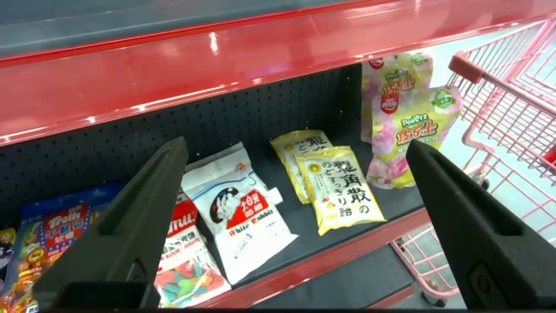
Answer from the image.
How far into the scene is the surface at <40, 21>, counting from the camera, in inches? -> The camera is 6.7 inches from the surface at <40, 21>.
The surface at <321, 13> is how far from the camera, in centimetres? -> Approximately 18.5 centimetres.
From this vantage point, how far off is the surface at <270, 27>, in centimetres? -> 17.7 centimetres.
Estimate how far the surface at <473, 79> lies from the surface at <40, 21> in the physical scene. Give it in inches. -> I get 24.8 inches.
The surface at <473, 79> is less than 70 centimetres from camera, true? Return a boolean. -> true
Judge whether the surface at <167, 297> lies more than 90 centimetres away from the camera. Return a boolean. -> false
